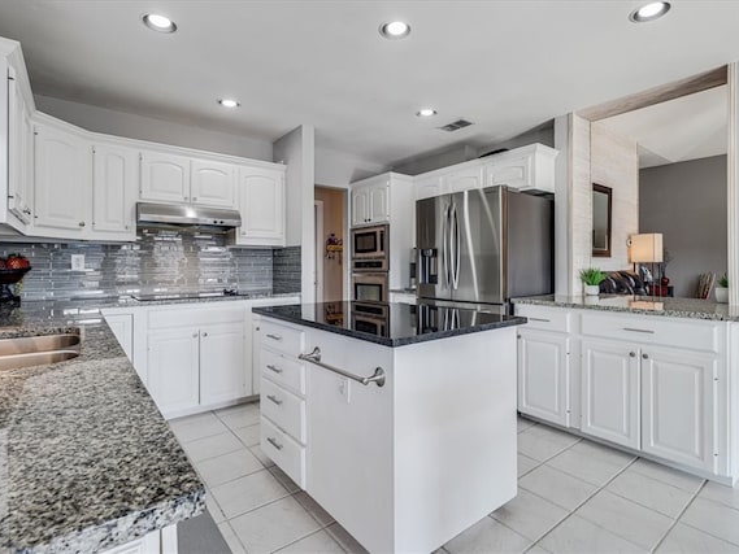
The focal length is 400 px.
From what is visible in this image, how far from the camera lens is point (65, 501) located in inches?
19.3

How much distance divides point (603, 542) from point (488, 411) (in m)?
0.70

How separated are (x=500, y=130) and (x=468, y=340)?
2.86 m

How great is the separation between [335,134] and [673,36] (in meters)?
2.70

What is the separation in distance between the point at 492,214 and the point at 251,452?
8.11 feet

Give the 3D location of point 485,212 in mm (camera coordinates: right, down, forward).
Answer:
(954, -536, 3276)

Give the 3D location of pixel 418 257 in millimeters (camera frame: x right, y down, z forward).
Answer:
(480, -190, 3861)

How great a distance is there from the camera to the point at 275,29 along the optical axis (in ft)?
7.26

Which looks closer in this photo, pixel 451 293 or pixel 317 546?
pixel 317 546

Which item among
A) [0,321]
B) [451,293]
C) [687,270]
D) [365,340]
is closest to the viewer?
[365,340]

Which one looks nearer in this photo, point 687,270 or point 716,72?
point 716,72

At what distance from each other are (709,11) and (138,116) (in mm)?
3976

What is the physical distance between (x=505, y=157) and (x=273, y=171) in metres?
2.17

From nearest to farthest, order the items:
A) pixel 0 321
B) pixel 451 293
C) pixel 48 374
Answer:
pixel 48 374, pixel 0 321, pixel 451 293

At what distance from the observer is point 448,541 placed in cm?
169

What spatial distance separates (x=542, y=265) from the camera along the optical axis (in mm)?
3432

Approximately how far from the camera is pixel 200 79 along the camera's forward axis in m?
2.80

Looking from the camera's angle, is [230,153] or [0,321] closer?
[0,321]

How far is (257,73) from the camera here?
8.90 feet

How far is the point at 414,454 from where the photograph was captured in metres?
1.49

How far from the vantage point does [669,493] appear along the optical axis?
79.8 inches

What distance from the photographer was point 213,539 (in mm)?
956

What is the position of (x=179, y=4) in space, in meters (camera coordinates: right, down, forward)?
(-0.94, -1.35, 2.00)
